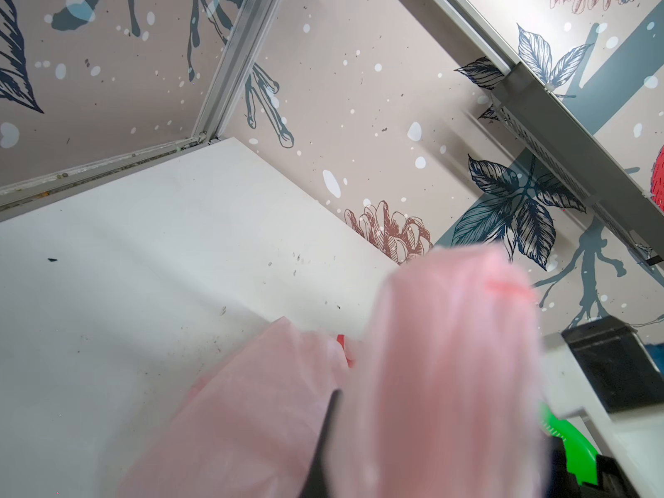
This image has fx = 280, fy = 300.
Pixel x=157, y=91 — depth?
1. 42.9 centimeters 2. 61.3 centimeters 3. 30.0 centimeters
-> 1
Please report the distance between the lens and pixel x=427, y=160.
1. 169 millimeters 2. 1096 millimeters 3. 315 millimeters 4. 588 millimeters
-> 4
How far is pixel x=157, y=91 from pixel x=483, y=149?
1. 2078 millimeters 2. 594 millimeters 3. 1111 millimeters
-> 2
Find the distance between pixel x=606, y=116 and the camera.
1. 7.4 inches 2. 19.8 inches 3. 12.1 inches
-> 2
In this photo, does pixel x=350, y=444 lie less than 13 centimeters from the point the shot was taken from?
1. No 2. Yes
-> 2
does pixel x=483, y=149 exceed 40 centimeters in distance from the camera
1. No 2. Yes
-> 2
